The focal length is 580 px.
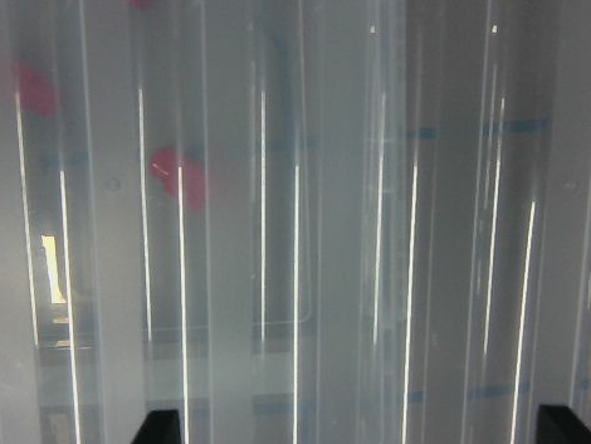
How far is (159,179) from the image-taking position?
1.048 ft

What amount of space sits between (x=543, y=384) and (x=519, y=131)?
0.151 metres

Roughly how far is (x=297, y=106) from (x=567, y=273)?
181mm

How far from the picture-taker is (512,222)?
322 mm

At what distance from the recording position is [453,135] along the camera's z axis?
1.024 ft

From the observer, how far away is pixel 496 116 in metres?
0.310

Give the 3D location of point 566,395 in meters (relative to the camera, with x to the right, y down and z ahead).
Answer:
(0.162, 0.104, 0.344)

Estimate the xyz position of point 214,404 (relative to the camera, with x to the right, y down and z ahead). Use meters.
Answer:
(-0.047, 0.107, 0.346)

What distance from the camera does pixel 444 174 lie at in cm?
31.6

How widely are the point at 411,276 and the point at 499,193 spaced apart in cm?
6.7

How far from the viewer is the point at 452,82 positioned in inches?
12.06

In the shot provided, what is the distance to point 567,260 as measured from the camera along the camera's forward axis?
0.327m

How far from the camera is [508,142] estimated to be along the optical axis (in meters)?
0.313

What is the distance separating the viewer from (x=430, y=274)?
12.88 inches

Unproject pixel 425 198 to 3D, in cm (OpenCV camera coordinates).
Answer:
(7.2, -1.3, 31.8)
